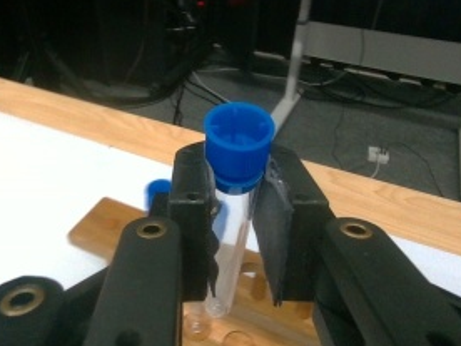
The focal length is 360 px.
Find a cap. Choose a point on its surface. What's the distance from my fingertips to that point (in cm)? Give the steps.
Where the fingertips would meet: pixel (224, 182), depth ≈ 11.2 cm
Cap: pixel (239, 127), depth ≈ 9.2 cm
Forward = object depth - fingertip depth = 9.2 - 11.2 = -2.0 cm
Right of the fingertips ≈ 0.2 cm
Down from the fingertips ≈ -1.5 cm
Distance = sqrt(forward^2 + right^2 + down^2) = sqrt((-2.0)^2 + 0.2^2 + (-1.5)^2) = 2.5 cm
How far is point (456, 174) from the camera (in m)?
1.350
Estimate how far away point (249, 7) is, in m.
1.543
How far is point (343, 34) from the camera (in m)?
1.483
